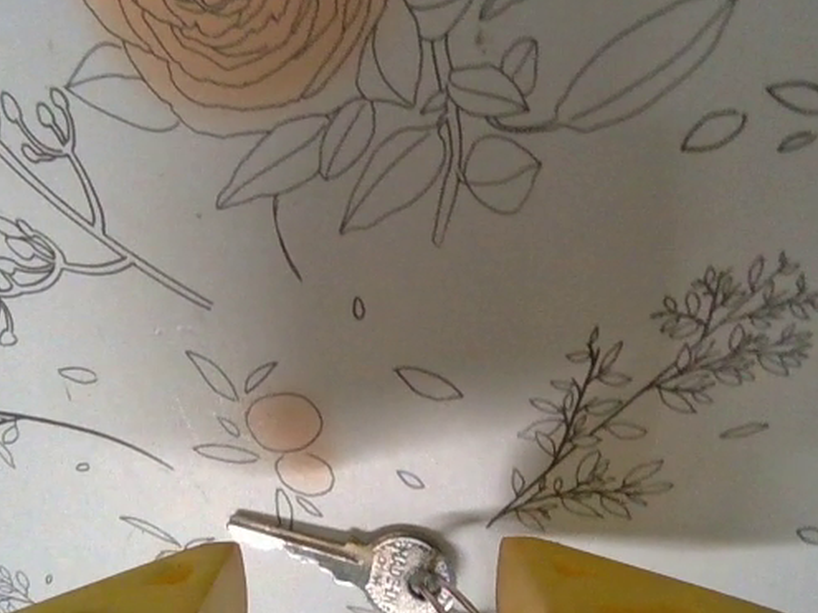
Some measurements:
What forward advance puts the fingertips level with the silver key at pixel (341, 554)?
1.4 centimetres
Tell me the sideways distance I'd have to cover to line up with the silver key at pixel (341, 554).
0.5 centimetres to the left
